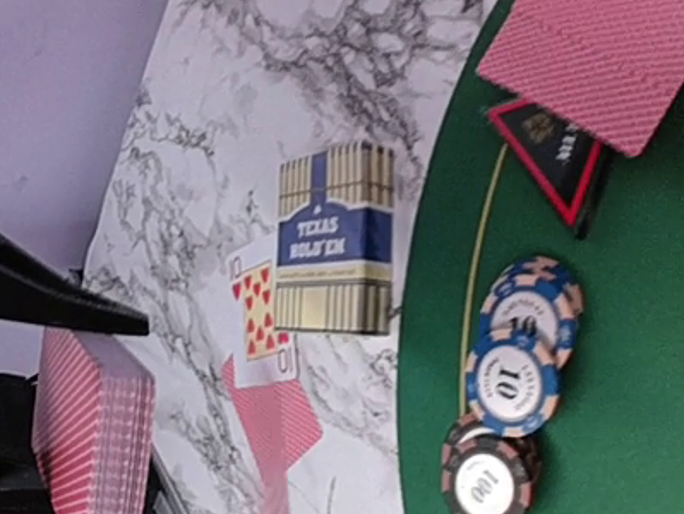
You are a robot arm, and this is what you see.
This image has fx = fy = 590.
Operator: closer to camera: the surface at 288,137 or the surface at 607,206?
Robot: the surface at 607,206
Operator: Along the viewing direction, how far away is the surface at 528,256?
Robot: 0.224 m
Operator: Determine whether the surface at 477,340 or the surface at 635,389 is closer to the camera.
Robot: the surface at 635,389
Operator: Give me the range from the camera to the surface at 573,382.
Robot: 0.203 m
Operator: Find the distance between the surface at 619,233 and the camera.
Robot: 0.197 m
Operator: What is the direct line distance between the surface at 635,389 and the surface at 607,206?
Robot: 0.065 m
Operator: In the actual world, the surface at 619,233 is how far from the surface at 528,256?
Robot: 0.039 m
